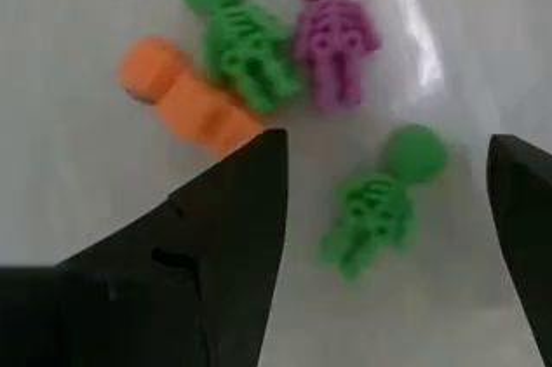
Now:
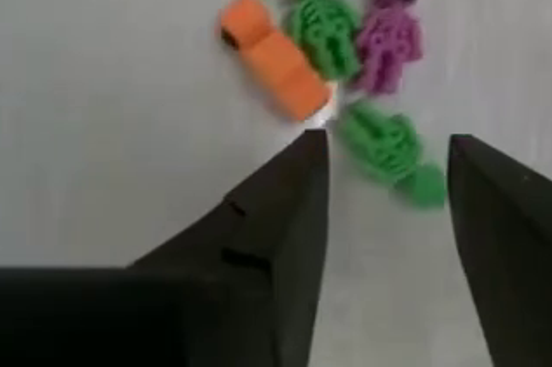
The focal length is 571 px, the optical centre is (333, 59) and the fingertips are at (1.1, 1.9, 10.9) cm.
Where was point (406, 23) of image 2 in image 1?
[349, 10]
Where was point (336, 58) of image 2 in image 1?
[262, 83]
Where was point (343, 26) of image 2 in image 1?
[262, 42]
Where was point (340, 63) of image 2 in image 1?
[268, 88]
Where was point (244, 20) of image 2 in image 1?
[145, 68]
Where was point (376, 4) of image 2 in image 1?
out of view
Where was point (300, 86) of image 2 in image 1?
[219, 131]
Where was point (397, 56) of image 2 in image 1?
[351, 53]
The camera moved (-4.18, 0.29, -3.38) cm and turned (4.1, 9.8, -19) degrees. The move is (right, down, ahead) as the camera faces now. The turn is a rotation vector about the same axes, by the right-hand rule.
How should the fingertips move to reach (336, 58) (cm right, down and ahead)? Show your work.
Match in image 1: (262, 83)
Lens distortion: small
Corrected for the turn = (262, 83) rotated by (-4.1, -9.8, 19) degrees = (150, 83)
Parallax in x = 150 - 336 = -186 px
Pixels from centre = 150 - 333 = -183 px
Depth = (focal length * move right - pixels from centre * move ahead) / parallax = (571 * (-4.18) - (-183) * (-3.38)) / (-186) = (-2386.78 - 618.54) / (-186) = -3005.32 / (-186) = 16.2 cm
Right of the camera = (x - centre x) * depth / focal length = (336 - 333) * 16.2 / 571 = 0.1 cm
Down from the camera = (y - centre y) * depth / focal length = (58 - 59) * 16.2 / 571 = 0.0 cm
From the fingertips = (right, down, depth) - fingertips = (0.1, 0.0, 16.2) - (1.1, 1.9, 10.9) = (-1.0, -1.9, 5.3) cm
Between the fingers? no
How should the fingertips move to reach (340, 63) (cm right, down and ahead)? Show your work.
Match in image 1: (268, 88)
Lens distortion: small
Corrected for the turn = (268, 88) rotated by (-4.1, -9.8, 19) degrees = (154, 90)
Parallax in x = 154 - 340 = -186 px
Pixels from centre = 154 - 333 = -179 px
Depth = (focal length * move right - pixels from centre * move ahead) / parallax = (571 * (-4.18) - (-179) * (-3.38)) / (-186) = (-2386.78 - 605.02) / (-186) = -2991.8 / (-186) = 16.1 cm
Right of the camera = (x - centre x) * depth / focal length = (340 - 333) * 16.1 / 571 = 0.2 cm
Down from the camera = (y - centre y) * depth / focal length = (63 - 59) * 16.1 / 571 = 0.1 cm
From the fingertips = (right, down, depth) - fingertips = (0.2, 0.1, 16.1) - (1.1, 1.9, 10.9) = (-0.9, -1.8, 5.2) cm
Between the fingers? no
